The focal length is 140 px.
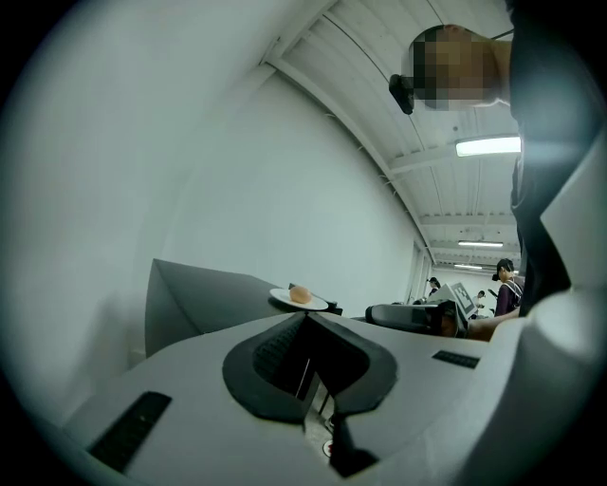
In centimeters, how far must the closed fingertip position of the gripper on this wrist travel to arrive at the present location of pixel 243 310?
15.3

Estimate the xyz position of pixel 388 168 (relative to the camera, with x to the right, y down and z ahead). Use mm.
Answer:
(1084, -949, 1561)

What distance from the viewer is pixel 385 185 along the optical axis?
5.981 feet

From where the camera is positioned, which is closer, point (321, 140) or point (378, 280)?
point (321, 140)

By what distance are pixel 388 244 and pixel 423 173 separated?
117.8cm

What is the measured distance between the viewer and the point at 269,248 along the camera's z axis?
0.920m

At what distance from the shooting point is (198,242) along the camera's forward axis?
672 millimetres

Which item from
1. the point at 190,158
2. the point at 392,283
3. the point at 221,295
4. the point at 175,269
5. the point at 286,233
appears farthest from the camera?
the point at 392,283

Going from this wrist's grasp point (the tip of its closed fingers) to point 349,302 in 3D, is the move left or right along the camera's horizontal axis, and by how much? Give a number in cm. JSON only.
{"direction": "right", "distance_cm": 48.8}

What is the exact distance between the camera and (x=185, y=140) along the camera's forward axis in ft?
1.832

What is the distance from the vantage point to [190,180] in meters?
0.617

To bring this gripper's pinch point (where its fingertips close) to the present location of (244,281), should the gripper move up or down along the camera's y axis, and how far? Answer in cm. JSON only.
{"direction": "down", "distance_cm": 7.4}

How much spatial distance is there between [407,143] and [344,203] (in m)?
1.169

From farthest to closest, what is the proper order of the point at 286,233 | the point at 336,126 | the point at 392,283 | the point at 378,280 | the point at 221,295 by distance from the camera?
the point at 392,283, the point at 378,280, the point at 336,126, the point at 286,233, the point at 221,295

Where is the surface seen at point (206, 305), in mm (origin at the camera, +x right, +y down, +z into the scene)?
(-142, 92, 176)

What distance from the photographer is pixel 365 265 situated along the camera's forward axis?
1579 mm

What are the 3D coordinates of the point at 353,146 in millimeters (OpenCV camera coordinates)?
(558, -1080, 1391)

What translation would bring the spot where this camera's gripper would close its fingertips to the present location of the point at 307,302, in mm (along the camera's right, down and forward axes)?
(2, 97, 233)

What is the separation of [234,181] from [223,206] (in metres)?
0.165

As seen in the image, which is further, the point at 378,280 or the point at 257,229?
the point at 378,280

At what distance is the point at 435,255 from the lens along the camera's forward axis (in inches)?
152.49

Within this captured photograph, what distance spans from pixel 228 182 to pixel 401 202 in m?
2.652

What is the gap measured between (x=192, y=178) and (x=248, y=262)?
1.897 ft

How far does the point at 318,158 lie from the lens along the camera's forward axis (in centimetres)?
111.5

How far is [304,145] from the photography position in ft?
3.395

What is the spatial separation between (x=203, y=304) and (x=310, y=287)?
3.316 ft

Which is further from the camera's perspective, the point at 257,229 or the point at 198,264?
the point at 257,229
